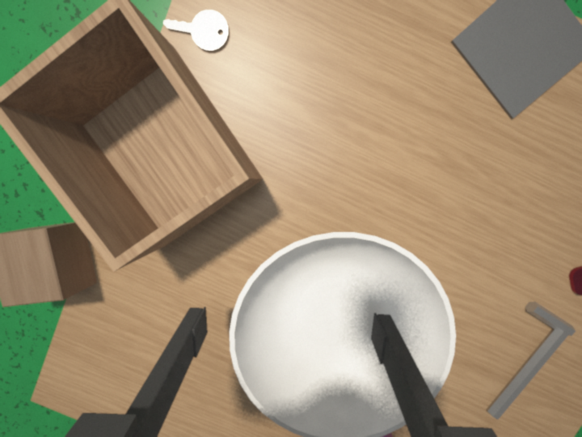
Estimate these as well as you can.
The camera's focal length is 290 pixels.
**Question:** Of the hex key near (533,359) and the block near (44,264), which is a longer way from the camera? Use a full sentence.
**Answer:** Between the hex key near (533,359) and the block near (44,264), the object deeper in the scene is the hex key.

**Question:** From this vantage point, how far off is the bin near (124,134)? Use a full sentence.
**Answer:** The distance between the lens and the bin near (124,134) is 20 centimeters.

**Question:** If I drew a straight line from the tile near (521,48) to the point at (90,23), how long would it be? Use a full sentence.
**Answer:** As the crow flies, the tile near (521,48) to the point at (90,23) is 25 centimeters.

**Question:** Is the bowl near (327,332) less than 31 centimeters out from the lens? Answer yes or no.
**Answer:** Yes

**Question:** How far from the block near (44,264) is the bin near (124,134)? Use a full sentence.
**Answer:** The vector from the bin near (124,134) to the block near (44,264) has a length of 10 centimeters.

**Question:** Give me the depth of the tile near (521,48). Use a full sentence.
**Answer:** In camera coordinates, the tile near (521,48) has a depth of 19 centimeters.

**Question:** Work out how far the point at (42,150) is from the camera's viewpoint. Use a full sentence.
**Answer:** The point at (42,150) has a depth from the camera of 15 centimeters.

